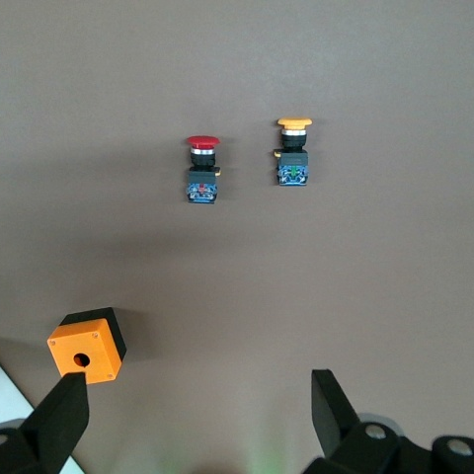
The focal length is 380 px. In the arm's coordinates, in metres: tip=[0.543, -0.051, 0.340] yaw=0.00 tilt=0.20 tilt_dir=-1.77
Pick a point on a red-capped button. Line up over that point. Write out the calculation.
Red-capped button: at (200, 142)
Spot straight below the gripper: (224, 202)
Offset right in the picture ≈ -0.025 m
Offset up in the picture ≈ 0.077 m
Picture right, in the arm's axes = (cos(yaw), sin(yaw)) = (cos(0.00), sin(0.00)) = (1.000, 0.000)
Picture up, in the arm's axes = (-sin(yaw), cos(yaw)) = (0.000, 1.000)
Move = offset right × picture right + offset up × picture up = -0.025 × (1.000, 0.000) + 0.077 × (0.000, 1.000) = (-0.025, 0.077) m
New position = tip + move = (0.543, -0.051) + (-0.025, 0.077) = (0.518, 0.026) m
Distance to move = √((-0.025)² + 0.077²) = 0.081 m
Already lined up (within 0.02 m)? 0.081 ≥ 0.02, so no
